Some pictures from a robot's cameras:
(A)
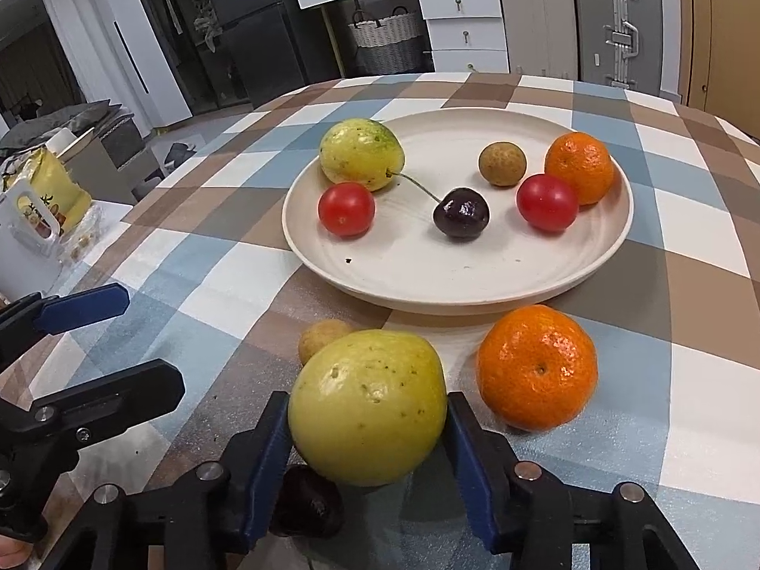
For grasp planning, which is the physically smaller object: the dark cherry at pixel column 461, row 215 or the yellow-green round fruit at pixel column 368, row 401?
dark cherry

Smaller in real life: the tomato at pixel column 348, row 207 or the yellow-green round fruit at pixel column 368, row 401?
tomato

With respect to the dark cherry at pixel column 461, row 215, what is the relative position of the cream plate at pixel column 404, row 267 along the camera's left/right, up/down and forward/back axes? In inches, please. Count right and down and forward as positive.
(-1.0, 0.9, 0.4)

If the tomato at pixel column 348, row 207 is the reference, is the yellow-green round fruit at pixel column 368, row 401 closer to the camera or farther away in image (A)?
closer

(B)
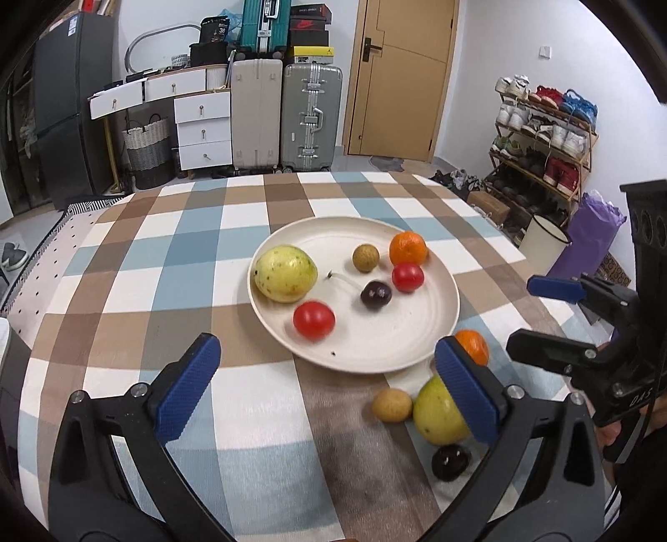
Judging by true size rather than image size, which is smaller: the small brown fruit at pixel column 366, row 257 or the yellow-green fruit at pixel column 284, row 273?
small brown fruit

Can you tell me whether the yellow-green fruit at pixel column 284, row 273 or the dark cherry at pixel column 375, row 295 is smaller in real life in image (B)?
dark cherry

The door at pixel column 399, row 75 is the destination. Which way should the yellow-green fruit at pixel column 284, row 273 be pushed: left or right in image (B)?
right

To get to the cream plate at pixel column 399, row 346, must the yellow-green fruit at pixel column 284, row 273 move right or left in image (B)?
right

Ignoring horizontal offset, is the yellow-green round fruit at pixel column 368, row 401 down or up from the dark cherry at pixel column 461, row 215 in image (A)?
down

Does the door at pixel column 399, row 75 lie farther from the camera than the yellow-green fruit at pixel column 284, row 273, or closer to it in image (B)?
farther

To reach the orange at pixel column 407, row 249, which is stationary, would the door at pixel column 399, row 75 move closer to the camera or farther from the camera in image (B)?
closer

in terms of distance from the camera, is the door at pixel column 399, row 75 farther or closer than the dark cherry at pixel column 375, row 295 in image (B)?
farther

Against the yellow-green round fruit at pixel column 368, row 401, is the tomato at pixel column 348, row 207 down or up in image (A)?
up

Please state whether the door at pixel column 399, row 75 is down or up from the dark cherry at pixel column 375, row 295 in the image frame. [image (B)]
up

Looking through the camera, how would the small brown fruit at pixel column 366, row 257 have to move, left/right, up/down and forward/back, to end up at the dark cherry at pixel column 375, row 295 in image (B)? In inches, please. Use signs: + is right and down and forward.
(0.1, 1.3, -1.5)

